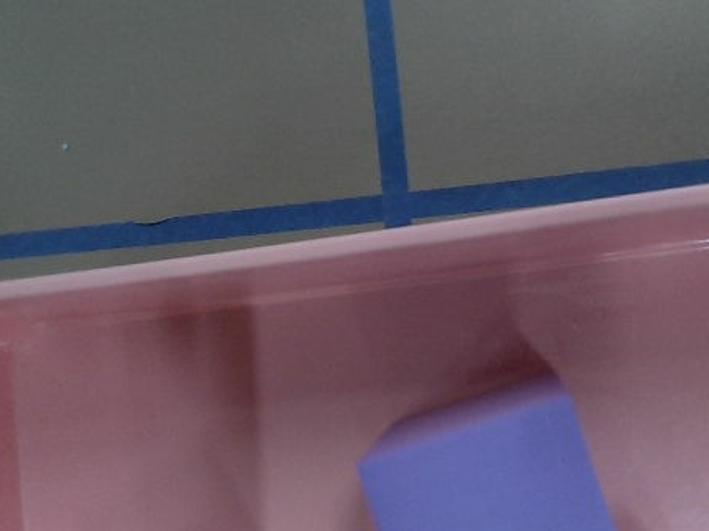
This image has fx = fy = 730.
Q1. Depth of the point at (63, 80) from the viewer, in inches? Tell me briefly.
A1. 11.5 inches.

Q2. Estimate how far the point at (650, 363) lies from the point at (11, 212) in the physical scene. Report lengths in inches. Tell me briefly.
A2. About 9.8 inches, straight-line.

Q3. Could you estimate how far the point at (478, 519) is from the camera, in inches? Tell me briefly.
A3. Depth: 7.7 inches.

